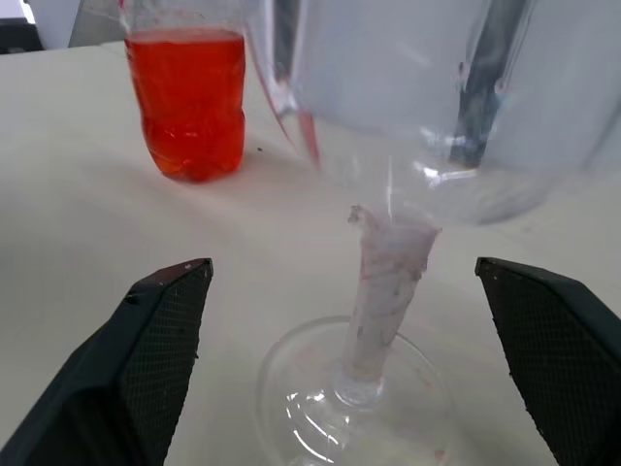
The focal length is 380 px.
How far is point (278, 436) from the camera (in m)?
0.12
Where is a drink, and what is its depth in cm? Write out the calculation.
Pixel: (186, 70)
Opposite edges: (183, 29), (193, 181)
Size in pixels = sqrt((193 - 183)^2 + (181 - 29)^2) = 152 px
Actual size ≈ 8.9 cm
Distance = focal length * actual size / size in pixels = 380 * 8.9 / 152 = 22.2 cm
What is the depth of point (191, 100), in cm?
22.3
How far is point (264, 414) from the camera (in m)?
0.13
